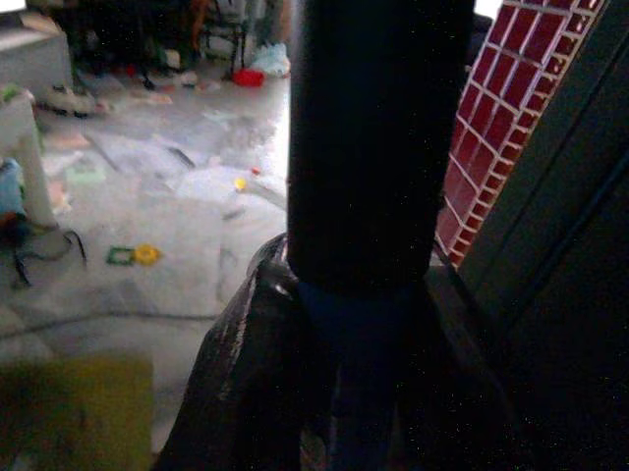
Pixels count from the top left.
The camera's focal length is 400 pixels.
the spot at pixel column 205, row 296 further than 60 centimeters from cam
yes

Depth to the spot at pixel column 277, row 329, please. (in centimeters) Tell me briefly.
Approximately 6.0 centimeters.

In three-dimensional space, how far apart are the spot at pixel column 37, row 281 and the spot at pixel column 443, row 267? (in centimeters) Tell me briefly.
Just about 118.6 centimeters.

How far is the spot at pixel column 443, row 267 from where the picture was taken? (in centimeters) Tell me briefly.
The camera is 7.3 centimeters from the spot at pixel column 443, row 267.

